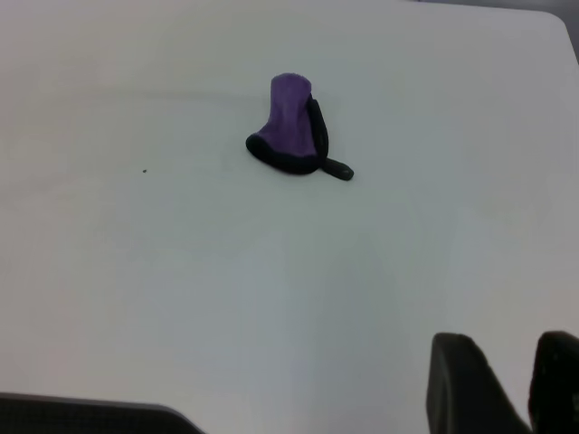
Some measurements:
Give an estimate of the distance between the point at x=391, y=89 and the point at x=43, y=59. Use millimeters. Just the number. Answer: 430
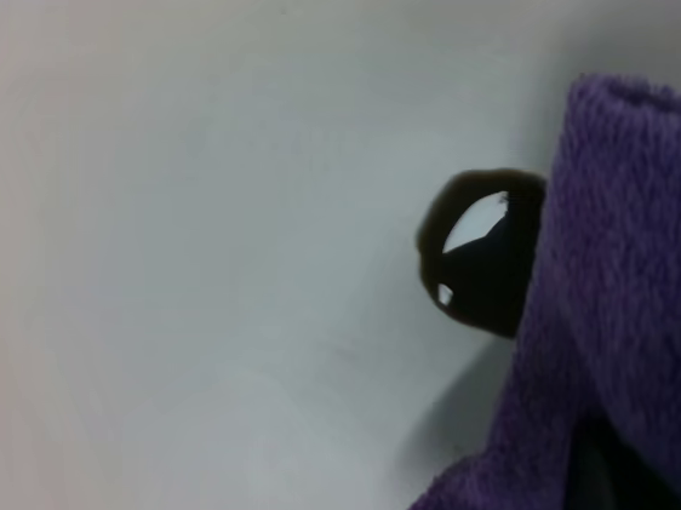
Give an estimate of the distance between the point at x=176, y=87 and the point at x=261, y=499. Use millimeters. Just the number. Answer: 104
